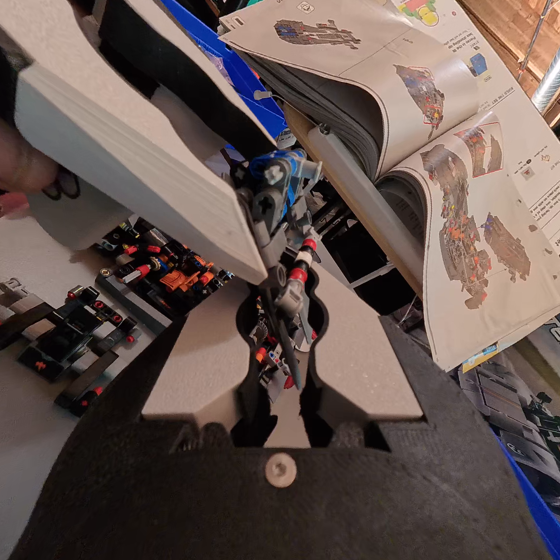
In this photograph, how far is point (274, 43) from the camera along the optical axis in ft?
0.883

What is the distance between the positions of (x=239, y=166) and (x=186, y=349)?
6.4 cm

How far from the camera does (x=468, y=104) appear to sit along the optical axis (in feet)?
1.010

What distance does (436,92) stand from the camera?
0.882ft

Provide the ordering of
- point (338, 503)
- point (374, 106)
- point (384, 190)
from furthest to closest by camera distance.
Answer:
1. point (384, 190)
2. point (374, 106)
3. point (338, 503)

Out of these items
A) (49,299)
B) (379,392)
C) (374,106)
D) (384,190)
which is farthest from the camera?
(384,190)

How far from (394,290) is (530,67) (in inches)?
224.04

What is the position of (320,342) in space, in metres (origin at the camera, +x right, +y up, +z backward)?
(0.013, -0.020, -0.082)

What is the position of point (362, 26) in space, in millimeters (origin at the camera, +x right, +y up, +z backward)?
(93, 282, -303)

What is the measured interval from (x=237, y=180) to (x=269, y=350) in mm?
217

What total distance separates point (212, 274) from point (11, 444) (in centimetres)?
15.4

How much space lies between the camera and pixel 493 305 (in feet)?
0.986

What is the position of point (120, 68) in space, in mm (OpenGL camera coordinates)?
(-63, 84, -109)

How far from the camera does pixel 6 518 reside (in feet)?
0.397

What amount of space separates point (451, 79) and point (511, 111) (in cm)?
13.7

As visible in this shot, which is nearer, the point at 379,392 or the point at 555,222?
the point at 379,392

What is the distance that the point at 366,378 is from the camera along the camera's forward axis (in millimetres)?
70

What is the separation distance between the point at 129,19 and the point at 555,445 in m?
0.571

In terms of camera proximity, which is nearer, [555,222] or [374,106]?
[374,106]

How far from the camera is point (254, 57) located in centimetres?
27.9

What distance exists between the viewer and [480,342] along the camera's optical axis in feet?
0.963

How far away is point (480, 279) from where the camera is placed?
0.301m

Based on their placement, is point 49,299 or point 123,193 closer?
point 123,193
